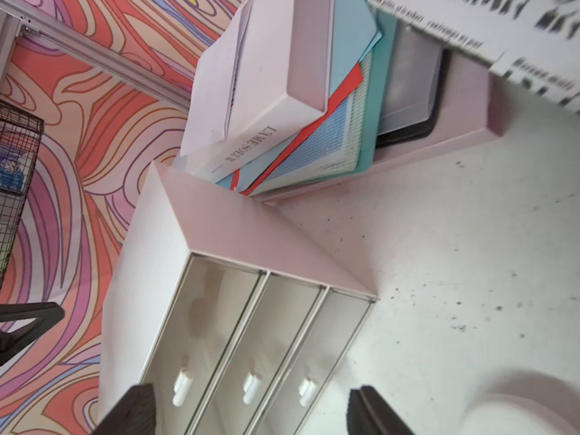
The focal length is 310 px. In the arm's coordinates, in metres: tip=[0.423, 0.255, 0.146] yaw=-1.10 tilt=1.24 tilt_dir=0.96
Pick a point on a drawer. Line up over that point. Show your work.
Drawer: pixel (342, 308)
Spot straight below the gripper: (459, 411)
Offset right in the picture ≈ -0.046 m
Offset up in the picture ≈ 0.058 m
Picture right, in the arm's axes = (cos(yaw), sin(yaw)) = (cos(-1.10), sin(-1.10)) = (0.454, -0.891)
Picture up, in the arm's axes = (-sin(yaw), cos(yaw)) = (0.891, 0.454)
Move = offset right × picture right + offset up × picture up = -0.046 × (0.454, -0.891) + 0.058 × (0.891, 0.454) = (0.031, 0.067) m
New position = tip + move = (0.423, 0.255) + (0.031, 0.067) = (0.454, 0.322) m
Distance to move = √(0.031² + 0.067²) = 0.074 m
Lined up before the move (within 0.02 m)? 0.074 ≥ 0.02, so no
